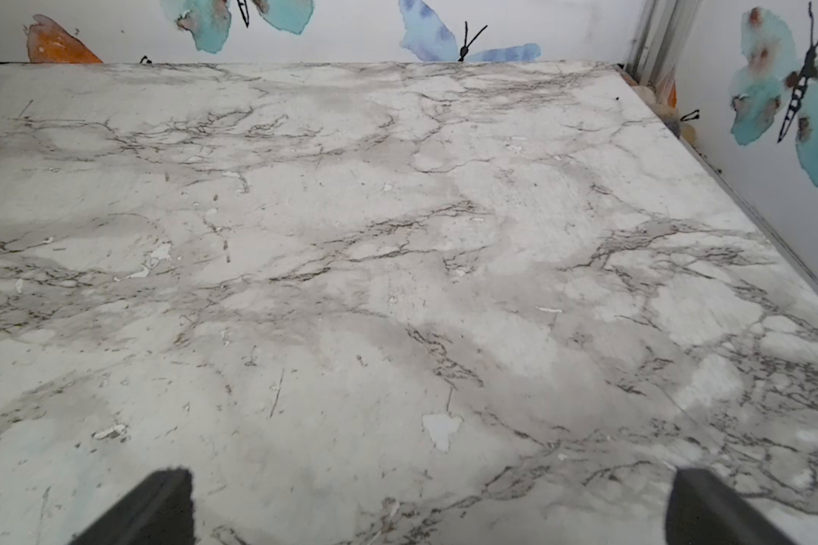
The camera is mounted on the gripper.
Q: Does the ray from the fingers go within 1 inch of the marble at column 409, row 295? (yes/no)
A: No.
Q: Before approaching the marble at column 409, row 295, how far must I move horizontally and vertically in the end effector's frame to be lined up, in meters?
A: Move 0.005 meters to the left and 0.056 meters down.
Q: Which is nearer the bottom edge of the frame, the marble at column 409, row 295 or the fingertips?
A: The fingertips are closer to the bottom edge than the marble at column 409, row 295.
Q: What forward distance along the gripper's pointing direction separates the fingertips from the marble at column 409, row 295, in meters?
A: About 0.144 meters along the axis.
